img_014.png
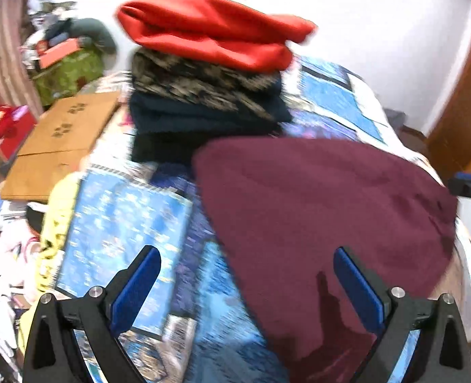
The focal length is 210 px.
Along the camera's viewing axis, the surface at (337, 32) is 100.7 cm out.
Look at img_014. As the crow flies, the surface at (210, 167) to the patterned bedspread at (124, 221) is 14.4 cm.
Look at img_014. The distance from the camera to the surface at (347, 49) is 109.3 cm.
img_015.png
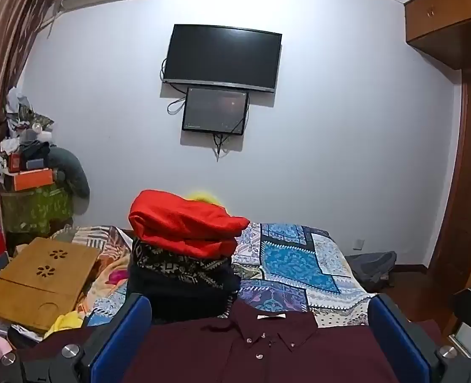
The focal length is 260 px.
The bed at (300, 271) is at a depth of 83.9 cm.
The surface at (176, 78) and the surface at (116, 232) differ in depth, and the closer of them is the surface at (116, 232).
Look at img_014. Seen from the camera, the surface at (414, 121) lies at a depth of 145.8 cm.
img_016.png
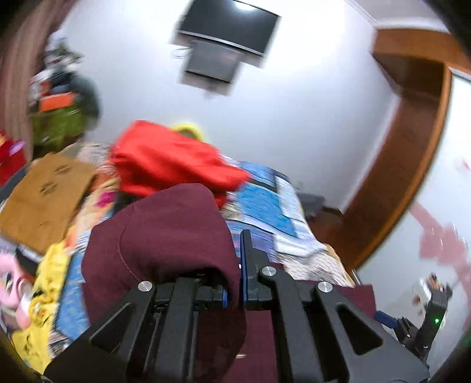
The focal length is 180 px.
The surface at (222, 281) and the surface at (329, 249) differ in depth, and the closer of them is the surface at (222, 281).
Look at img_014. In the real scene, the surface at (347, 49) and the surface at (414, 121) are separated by 114.1 cm, point to point.
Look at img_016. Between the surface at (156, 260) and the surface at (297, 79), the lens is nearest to the surface at (156, 260).
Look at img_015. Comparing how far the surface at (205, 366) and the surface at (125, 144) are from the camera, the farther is the surface at (125, 144).
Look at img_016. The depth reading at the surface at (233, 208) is 60.7 cm.
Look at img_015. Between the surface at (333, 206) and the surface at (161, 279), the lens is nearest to the surface at (161, 279).
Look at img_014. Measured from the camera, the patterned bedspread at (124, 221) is 26.1 cm away.
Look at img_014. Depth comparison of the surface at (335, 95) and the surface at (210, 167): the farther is the surface at (335, 95).
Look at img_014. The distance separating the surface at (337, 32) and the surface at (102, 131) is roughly 152.6 cm.
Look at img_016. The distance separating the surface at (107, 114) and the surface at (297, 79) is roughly 170.4 cm.
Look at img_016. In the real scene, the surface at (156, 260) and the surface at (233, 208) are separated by 52.7 cm, point to point.
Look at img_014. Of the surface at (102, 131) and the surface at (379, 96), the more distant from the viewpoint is the surface at (379, 96).
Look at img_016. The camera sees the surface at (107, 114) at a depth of 120.9 cm.
